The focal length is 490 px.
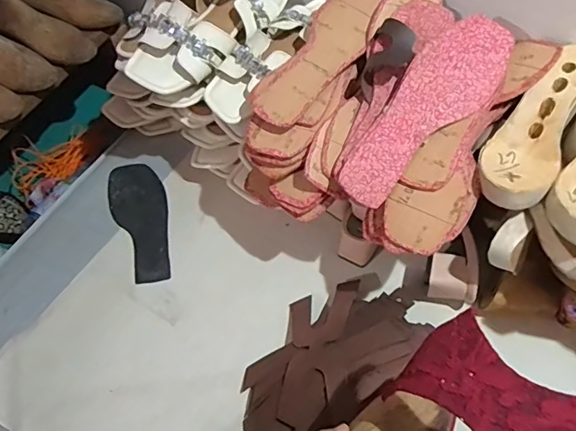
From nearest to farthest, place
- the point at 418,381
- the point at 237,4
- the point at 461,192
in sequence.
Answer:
the point at 418,381 < the point at 461,192 < the point at 237,4

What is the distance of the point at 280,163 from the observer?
0.564 m

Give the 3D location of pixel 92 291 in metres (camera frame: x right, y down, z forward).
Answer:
(-0.262, 0.102, 0.663)

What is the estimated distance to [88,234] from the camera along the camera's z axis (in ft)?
2.373

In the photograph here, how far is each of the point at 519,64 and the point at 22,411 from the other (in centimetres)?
72.1

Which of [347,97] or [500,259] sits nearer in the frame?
[500,259]

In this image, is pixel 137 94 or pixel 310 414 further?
pixel 137 94

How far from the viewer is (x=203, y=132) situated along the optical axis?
0.711 meters

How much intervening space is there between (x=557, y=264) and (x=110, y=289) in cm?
55.1

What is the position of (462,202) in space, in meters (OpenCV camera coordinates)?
(0.184, -0.014, 0.509)

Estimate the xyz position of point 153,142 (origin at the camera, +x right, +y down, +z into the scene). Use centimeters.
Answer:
(-21.7, -11.7, 79.9)

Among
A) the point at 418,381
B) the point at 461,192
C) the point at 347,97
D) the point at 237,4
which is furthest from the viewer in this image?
the point at 237,4

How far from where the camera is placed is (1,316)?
0.648 metres

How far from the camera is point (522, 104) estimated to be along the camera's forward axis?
56.8 cm

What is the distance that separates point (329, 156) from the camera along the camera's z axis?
55.5 centimetres

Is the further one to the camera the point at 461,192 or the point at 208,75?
the point at 208,75

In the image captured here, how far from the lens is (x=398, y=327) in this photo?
0.577 m

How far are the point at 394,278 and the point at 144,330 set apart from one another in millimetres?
341

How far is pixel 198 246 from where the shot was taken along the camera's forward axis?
0.713 metres

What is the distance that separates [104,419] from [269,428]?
201 millimetres

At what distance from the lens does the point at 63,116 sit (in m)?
1.058

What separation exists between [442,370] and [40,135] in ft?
3.110

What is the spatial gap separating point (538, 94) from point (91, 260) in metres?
0.620
